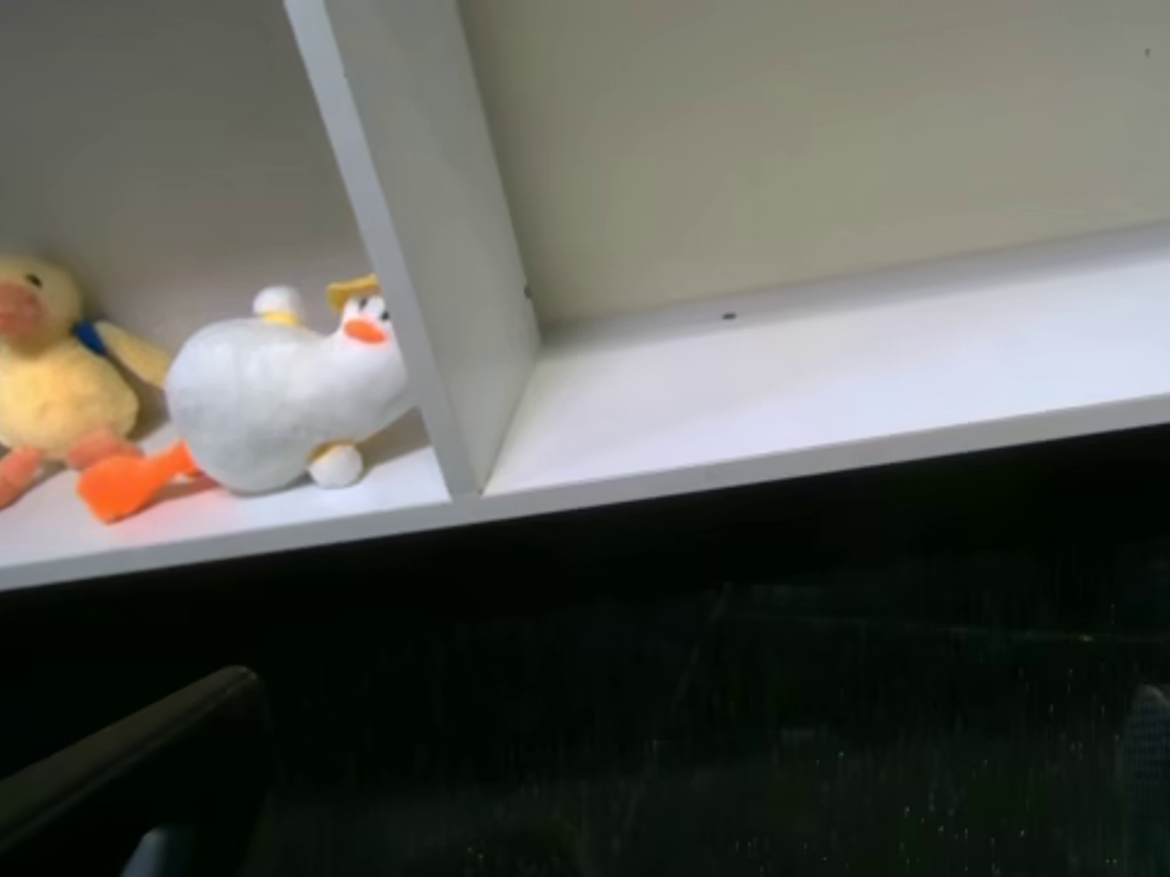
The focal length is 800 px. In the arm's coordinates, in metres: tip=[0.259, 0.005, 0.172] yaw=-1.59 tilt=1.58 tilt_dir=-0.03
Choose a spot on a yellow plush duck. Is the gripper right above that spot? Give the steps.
Yellow plush duck: at (57, 390)
Going straight down, the gripper lands: below the image
Offset right in the image ≈ -0.327 m
Offset up in the image ≈ 0.305 m
Image right, in the arm's axes = (cos(yaw), sin(yaw)) = (cos(-1.59), sin(-1.59)) = (-0.019, -1.000)
Image up, in the arm's axes = (-sin(yaw), cos(yaw)) = (1.000, -0.019)
Move = offset right * image right + offset up * image up = -0.327 * (-0.019, -1.000) + 0.305 * (1.000, -0.019) = (0.311, 0.321) m
Goal = tip + move = (0.259, 0.005) + (0.311, 0.321) = (0.570, 0.326) m
Length of the move = sqrt(0.311^2 + 0.321^2) = 0.447 m
Lined up (within 0.02 m)? 0.447 >= 0.02, so no
